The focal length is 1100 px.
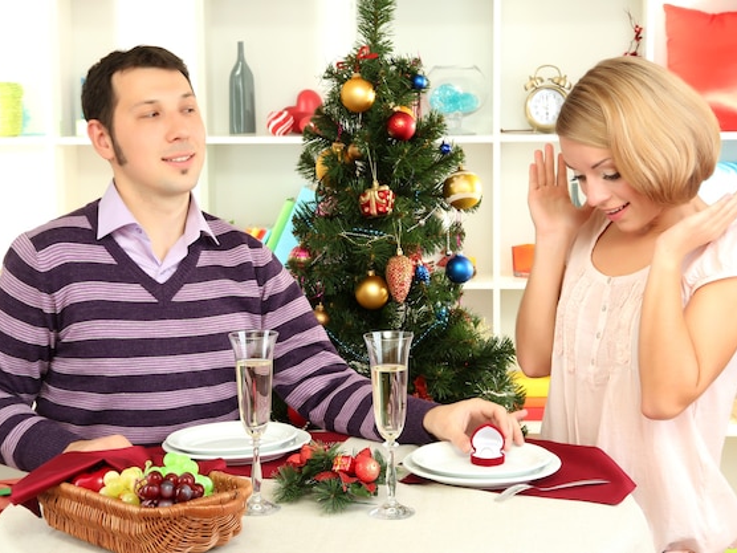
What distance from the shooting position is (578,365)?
2078mm

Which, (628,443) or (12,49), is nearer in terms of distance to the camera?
(628,443)

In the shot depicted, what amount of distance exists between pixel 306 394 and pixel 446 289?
573 mm

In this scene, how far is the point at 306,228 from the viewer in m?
2.45

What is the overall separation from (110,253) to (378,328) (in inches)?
27.0

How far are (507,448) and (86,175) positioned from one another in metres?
2.66

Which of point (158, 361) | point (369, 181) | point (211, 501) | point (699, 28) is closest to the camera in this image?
point (211, 501)

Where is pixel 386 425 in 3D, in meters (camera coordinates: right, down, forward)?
(0.02, 0.19, 1.44)

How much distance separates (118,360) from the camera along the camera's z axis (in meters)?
1.96

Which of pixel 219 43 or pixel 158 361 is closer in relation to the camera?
pixel 158 361

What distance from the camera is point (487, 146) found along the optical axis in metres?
3.92

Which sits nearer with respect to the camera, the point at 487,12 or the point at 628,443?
the point at 628,443

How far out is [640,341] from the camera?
1.90 m

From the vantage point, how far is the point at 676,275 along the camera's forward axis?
73.4 inches

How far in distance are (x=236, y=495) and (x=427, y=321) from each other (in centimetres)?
120

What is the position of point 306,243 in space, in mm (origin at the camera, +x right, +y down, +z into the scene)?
(-135, -73, 2420)

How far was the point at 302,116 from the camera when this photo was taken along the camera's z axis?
12.3 feet

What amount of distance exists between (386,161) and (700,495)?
96cm

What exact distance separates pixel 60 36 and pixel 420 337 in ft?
6.52

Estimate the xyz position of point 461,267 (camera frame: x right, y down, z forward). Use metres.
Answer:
(0.21, -0.02, 2.48)

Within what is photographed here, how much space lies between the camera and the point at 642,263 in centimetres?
203

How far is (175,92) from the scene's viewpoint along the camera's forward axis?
2123 millimetres

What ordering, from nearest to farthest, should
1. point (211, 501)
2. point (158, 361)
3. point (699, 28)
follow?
point (211, 501)
point (158, 361)
point (699, 28)
